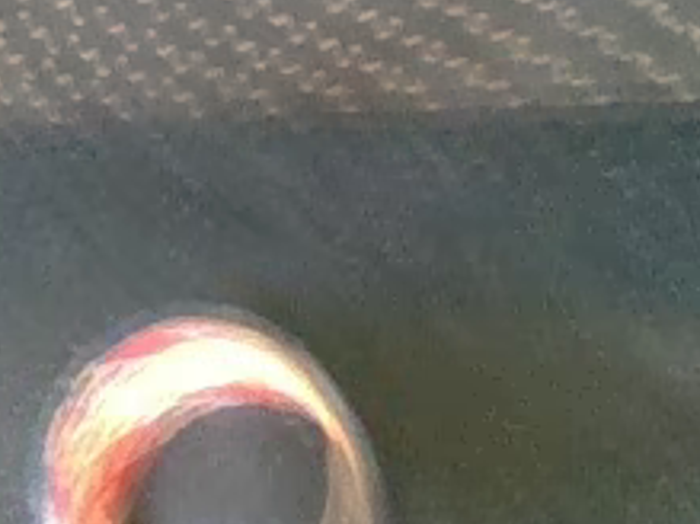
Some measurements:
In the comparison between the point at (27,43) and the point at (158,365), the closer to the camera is the point at (158,365).
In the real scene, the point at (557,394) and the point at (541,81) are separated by 9.9 cm, point to point.
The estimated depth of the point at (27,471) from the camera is 32.2 cm.
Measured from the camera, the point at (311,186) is 35.3 cm away.
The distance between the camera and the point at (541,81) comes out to 34.4 cm.
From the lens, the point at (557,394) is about 32.2 cm away.
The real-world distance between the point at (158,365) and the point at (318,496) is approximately 6.7 cm.
